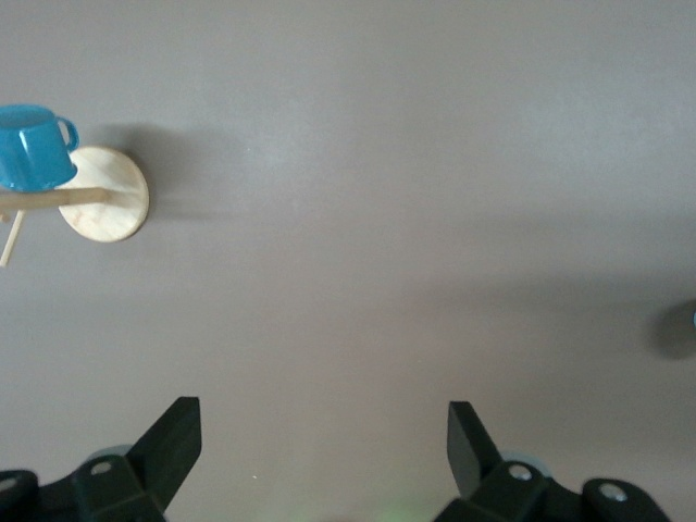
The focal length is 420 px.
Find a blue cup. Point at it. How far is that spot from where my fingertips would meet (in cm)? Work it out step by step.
Where the fingertips would meet: pixel (324, 425), depth ≈ 16.4 cm
Blue cup: pixel (35, 151), depth ≈ 43.3 cm
Ahead = object depth - fingertip depth = 43.3 - 16.4 = 26.9 cm
Right of the fingertips ≈ -31.7 cm
Down from the fingertips ≈ -18.0 cm
Distance = √(ahead² + right² + down²) = √(26.9² + (-31.7)² + (-18.0)²) = 45.3 cm
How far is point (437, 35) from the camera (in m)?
0.514
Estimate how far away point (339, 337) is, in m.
0.605
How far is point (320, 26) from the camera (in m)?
0.521
